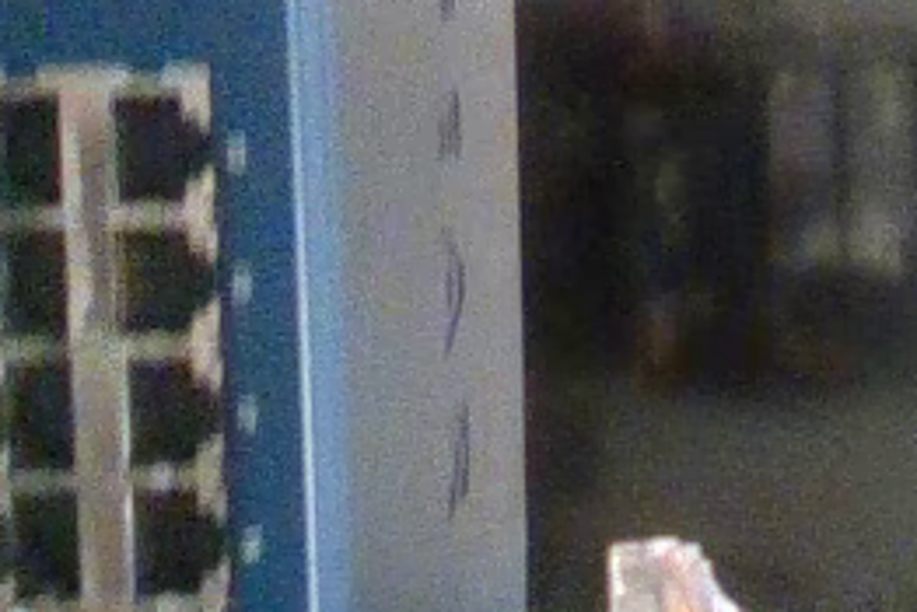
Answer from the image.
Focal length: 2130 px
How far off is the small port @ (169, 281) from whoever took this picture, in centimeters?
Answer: Roughly 22.9 cm from the viewpoint.
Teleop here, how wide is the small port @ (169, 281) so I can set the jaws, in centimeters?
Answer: I'd say 1.0 cm.
